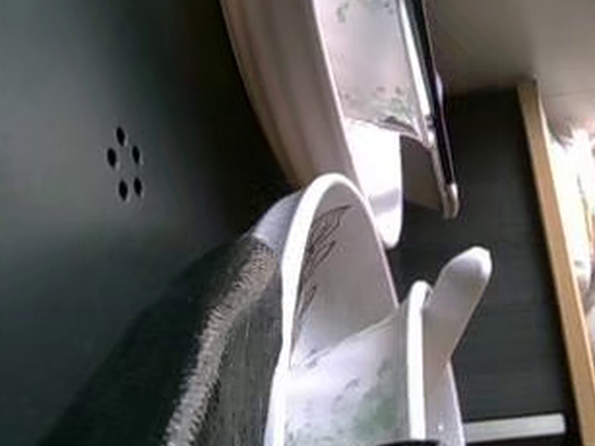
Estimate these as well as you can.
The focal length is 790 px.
Prompt: How much is the distance from the surface at column 181, row 95 to the surface at column 526, row 97, in millimetres?
Response: around 785 mm

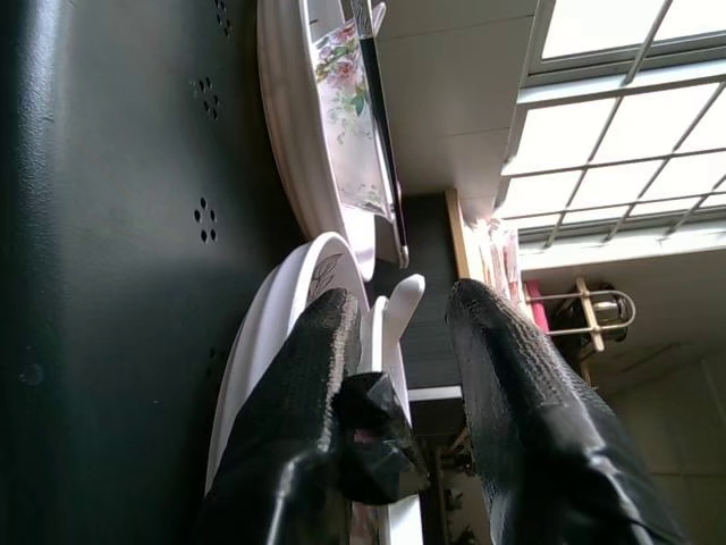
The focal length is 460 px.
Prompt: How much is the distance from the surface at column 263, row 340 to the surface at column 168, row 106, in millimetres?
Response: around 91 mm

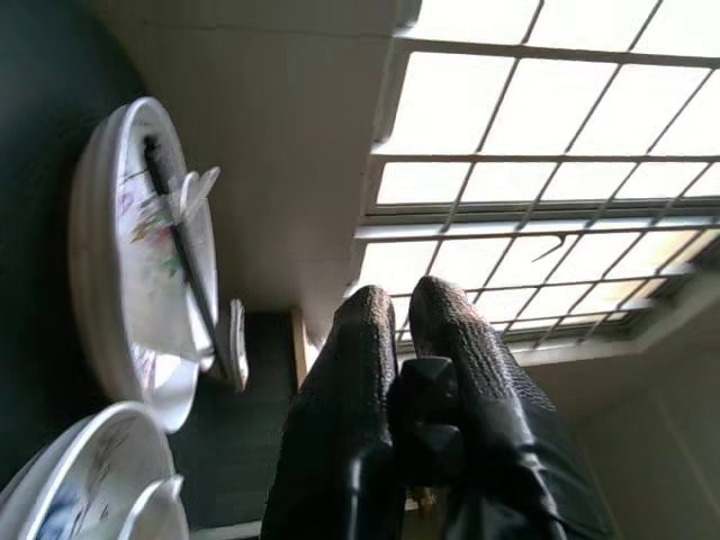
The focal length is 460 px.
Prompt: How much is the distance from the surface at column 496, row 149 to the surface at column 365, row 352, in millimetres?
Response: around 904 mm

